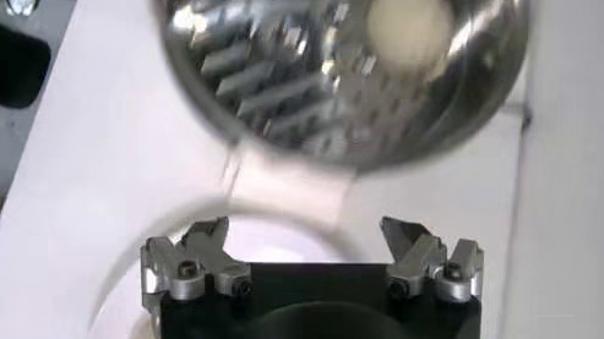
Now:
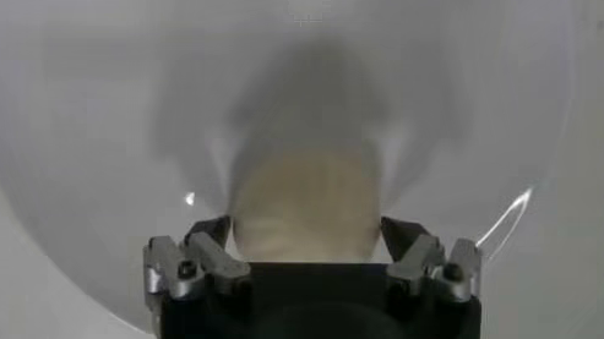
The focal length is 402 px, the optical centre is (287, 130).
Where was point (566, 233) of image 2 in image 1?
out of view
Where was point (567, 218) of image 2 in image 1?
out of view
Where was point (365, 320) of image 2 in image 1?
on the gripper
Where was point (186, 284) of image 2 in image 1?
on the gripper
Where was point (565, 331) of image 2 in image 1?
out of view
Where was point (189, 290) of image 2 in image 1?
on the gripper
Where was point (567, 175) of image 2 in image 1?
out of view
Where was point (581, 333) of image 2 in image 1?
out of view
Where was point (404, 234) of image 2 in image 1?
on the gripper
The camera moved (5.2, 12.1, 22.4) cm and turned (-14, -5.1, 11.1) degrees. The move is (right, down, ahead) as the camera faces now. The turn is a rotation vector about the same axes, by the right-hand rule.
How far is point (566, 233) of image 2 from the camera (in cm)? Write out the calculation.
Match in image 1: out of view, so can't triangulate
Depth by eye ≈ 23.9 cm
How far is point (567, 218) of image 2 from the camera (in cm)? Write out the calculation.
Match in image 1: out of view, so can't triangulate
Depth by eye ≈ 23.8 cm
